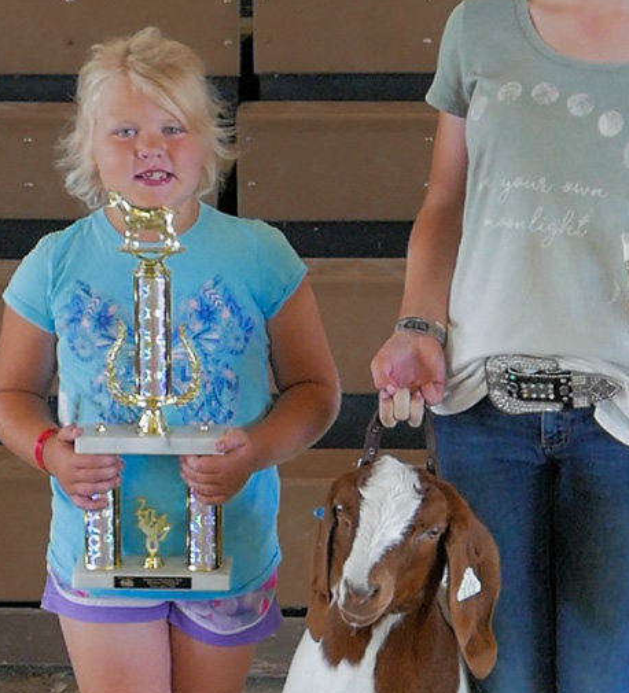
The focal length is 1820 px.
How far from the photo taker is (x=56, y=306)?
239 centimetres

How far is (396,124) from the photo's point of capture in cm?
436

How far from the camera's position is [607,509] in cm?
221

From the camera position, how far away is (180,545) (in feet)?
7.82

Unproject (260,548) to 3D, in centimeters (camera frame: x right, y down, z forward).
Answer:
(-7, 27, 245)

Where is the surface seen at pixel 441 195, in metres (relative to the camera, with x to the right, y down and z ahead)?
(0.16, -0.19, 2.35)

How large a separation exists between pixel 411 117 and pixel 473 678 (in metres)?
2.21

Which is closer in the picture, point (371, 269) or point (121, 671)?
point (121, 671)

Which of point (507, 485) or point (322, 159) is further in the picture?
point (322, 159)

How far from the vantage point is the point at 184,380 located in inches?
92.9

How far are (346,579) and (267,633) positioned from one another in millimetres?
286

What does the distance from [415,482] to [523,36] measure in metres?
0.56

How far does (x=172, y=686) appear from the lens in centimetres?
245

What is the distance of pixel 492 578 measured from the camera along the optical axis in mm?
2194

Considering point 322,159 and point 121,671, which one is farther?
point 322,159

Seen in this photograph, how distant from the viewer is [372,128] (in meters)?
4.35

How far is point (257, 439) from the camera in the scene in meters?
2.32

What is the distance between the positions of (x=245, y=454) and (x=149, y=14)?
263cm

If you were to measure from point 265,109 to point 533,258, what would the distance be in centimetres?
236

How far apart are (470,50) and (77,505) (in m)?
0.75

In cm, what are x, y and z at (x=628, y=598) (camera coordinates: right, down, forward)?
(39, 31, 223)
